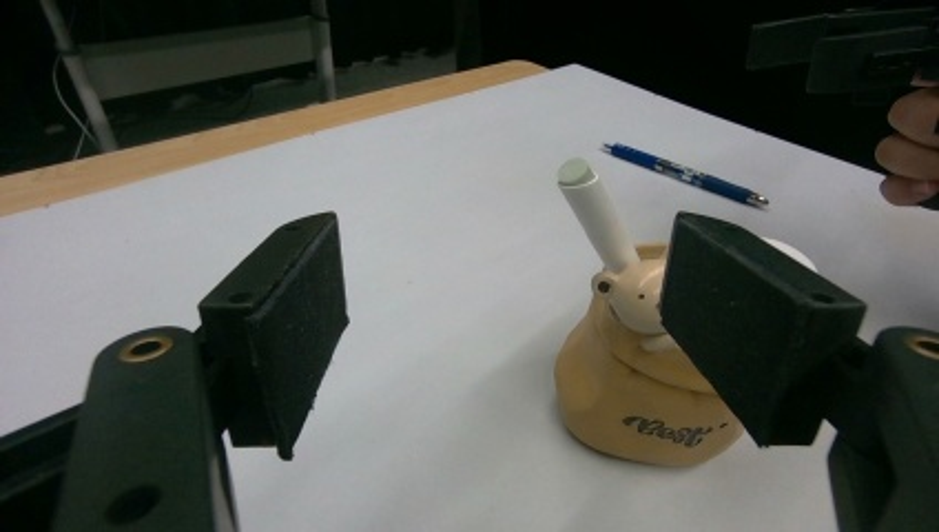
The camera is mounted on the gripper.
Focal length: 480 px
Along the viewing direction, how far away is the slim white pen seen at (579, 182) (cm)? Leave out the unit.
15.3
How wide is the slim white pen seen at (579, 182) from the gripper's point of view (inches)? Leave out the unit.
0.5
